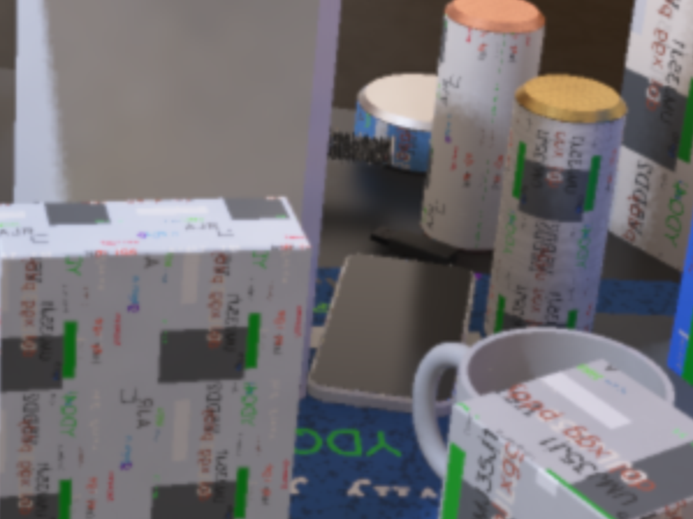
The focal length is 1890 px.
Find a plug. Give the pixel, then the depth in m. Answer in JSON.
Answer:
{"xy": [416, 246], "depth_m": 1.007}

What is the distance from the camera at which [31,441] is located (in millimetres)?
599

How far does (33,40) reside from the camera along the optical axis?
0.891 meters

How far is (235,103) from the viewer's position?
825 millimetres

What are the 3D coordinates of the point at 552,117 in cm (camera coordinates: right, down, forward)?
(9.5, -6.5, 86.1)

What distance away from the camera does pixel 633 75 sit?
1.022 meters

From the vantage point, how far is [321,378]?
2.869 ft

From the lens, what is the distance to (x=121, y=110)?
34.23 inches

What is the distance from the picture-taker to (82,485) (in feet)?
2.004

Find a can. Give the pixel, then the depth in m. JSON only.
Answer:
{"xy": [555, 205], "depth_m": 0.878}

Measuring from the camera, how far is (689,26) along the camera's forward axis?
38.63 inches

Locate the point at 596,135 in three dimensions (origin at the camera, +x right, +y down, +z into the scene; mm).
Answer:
(115, -57, 865)
